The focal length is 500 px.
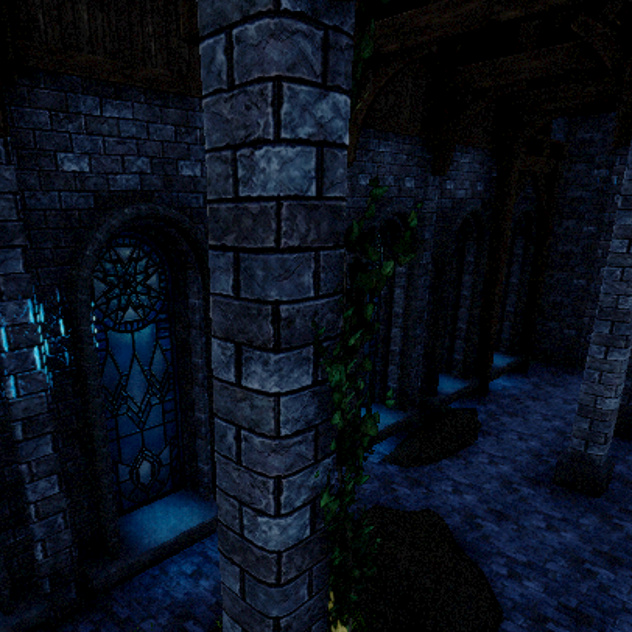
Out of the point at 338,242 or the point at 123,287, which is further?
the point at 123,287

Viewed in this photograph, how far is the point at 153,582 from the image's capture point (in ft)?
19.6

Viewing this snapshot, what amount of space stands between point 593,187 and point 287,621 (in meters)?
16.1

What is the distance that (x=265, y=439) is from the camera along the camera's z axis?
84.5 inches

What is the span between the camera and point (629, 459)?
10.2 metres

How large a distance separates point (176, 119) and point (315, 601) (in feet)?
17.3

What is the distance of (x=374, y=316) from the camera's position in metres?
10.4

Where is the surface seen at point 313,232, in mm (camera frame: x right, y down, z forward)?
(-21, -325, 2101)

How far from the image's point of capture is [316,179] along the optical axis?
2076 millimetres

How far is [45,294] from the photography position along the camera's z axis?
4.87 metres

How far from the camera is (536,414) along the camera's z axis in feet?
40.6

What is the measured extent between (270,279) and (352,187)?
6.86 m

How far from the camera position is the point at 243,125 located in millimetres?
1983

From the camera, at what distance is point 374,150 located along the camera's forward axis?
350 inches

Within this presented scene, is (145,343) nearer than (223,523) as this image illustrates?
No

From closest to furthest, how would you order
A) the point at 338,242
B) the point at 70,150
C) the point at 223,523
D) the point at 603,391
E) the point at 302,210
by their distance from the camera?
1. the point at 302,210
2. the point at 338,242
3. the point at 223,523
4. the point at 70,150
5. the point at 603,391

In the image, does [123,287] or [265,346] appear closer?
[265,346]

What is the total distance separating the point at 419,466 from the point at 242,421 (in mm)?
8055

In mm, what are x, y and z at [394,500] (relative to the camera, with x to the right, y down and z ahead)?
(1310, 3144, 8295)

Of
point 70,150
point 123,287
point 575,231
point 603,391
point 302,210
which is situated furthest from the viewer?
point 575,231

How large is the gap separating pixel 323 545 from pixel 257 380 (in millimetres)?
1022

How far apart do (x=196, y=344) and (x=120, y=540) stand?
2702mm

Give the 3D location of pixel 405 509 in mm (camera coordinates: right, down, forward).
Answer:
(1445, 3195, 8027)
